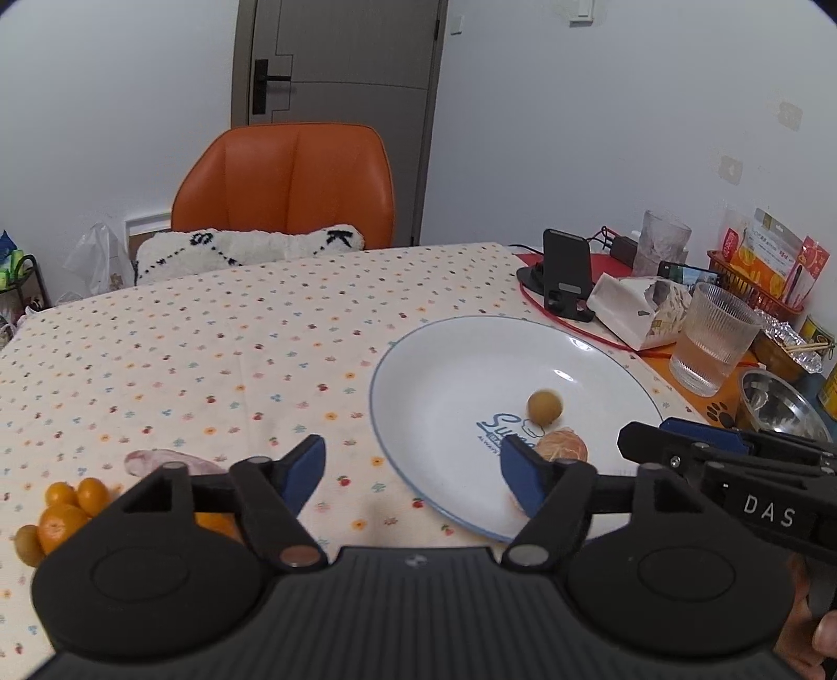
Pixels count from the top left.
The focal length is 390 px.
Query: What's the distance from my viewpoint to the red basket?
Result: The red basket sits 51.9 cm from the camera.
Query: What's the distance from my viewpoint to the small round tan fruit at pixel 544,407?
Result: The small round tan fruit at pixel 544,407 sits 26.2 cm from the camera.
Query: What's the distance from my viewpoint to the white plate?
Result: The white plate sits 29.0 cm from the camera.
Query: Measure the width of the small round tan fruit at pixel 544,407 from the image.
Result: The estimated width of the small round tan fruit at pixel 544,407 is 2.6 cm.
